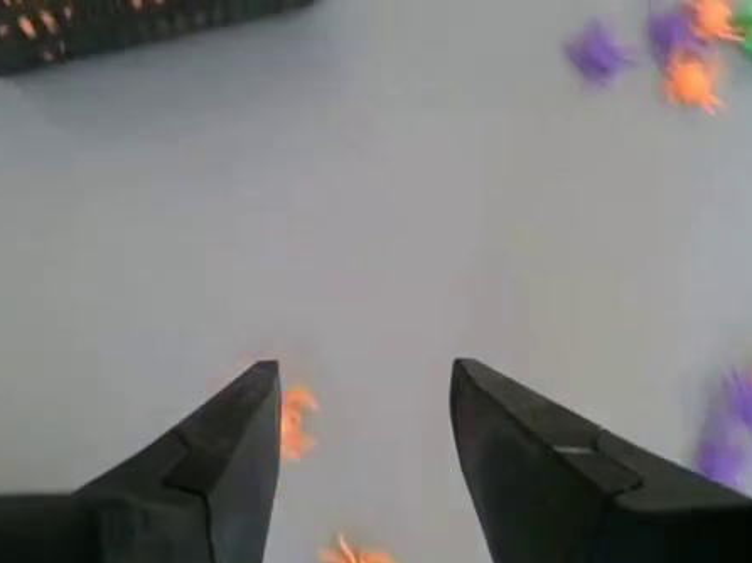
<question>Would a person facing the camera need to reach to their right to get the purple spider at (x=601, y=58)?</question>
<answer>no</answer>
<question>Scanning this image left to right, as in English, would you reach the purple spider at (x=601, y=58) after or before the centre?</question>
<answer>after</answer>
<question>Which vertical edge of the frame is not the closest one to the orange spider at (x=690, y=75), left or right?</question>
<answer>left</answer>
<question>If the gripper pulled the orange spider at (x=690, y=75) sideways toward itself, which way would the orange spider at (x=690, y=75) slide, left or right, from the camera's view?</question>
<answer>left</answer>
